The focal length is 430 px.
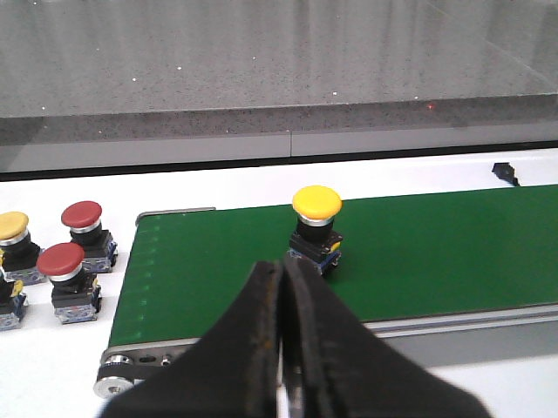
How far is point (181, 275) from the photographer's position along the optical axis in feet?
1.205

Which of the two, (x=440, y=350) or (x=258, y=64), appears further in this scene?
(x=258, y=64)

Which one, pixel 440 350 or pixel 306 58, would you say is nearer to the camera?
pixel 440 350

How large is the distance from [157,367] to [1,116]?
0.421 meters

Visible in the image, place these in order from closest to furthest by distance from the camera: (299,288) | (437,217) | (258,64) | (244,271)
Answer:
(299,288), (244,271), (437,217), (258,64)

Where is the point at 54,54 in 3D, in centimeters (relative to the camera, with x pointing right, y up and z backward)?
(-38.5, 23.2, -73.8)

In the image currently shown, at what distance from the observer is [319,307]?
87 millimetres

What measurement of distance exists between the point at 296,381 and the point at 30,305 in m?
0.419

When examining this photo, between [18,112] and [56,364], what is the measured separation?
34.4cm

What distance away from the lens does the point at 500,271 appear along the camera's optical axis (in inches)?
14.39

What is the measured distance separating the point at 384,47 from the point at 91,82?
1.607 ft

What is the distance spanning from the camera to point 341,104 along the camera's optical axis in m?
0.578

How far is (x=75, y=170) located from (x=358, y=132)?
0.409 m

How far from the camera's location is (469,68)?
671 millimetres

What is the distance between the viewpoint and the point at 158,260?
15.02 inches

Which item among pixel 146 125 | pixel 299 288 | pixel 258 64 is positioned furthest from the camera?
pixel 258 64

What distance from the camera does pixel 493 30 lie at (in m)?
0.838

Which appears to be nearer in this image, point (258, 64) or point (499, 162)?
point (499, 162)

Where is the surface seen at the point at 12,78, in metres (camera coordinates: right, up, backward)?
(-0.404, 0.168, -0.652)

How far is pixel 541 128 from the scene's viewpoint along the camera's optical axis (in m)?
0.641

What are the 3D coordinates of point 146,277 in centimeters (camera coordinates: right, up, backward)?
(-11.3, -7.5, -36.6)

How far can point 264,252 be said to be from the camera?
1.272 feet

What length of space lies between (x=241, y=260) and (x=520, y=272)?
0.781 ft
